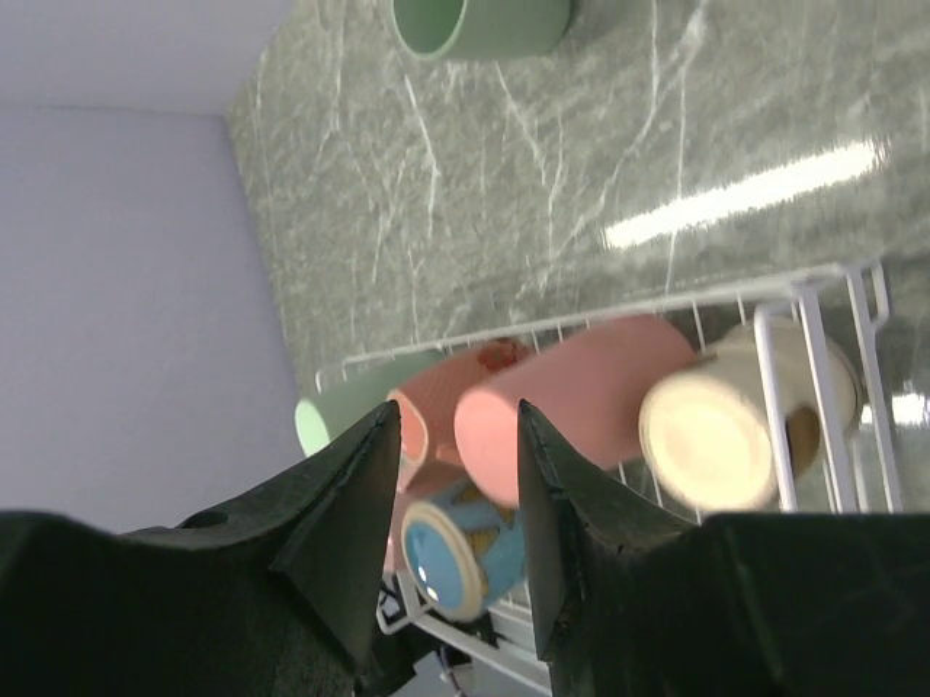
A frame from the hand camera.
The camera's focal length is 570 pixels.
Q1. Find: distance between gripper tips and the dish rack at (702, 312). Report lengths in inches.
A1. 11 inches

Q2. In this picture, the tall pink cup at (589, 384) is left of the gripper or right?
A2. right

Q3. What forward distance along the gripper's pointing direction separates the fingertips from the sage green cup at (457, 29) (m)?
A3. 0.27 metres

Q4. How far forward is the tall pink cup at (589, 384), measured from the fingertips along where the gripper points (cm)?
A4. 8 centimetres

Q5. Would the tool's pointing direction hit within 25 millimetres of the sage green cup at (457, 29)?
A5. yes

